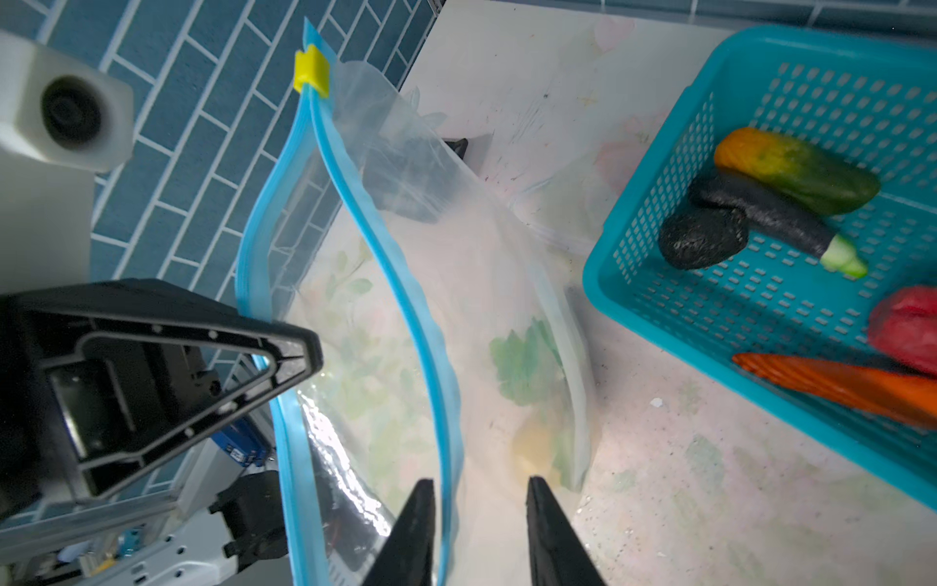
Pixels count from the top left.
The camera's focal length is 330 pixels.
left or right: the dark eggplant at pixel (770, 213) position relative to gripper in the image?
[A] left
[B] right
[B]
If the goal is to move the gripper away from the orange carrot at pixel (837, 383), is the correct sideways direction left or right?
[A] right
[B] left
[B]
From the orange carrot at pixel (837, 383) to the orange-green cucumber at pixel (796, 170): what is the 3D move in camera-relative left/right, up/down and forward/back?
[A] left: 15 millimeters, then up: 176 millimeters, then forward: 22 millimeters
[B] left: 15 millimeters, then down: 176 millimeters, then forward: 22 millimeters
[A]
In the image, to move the dark eggplant at pixel (770, 213) to the orange carrot at pixel (837, 383), is the direction down or up?
[A] down
[B] up
[A]
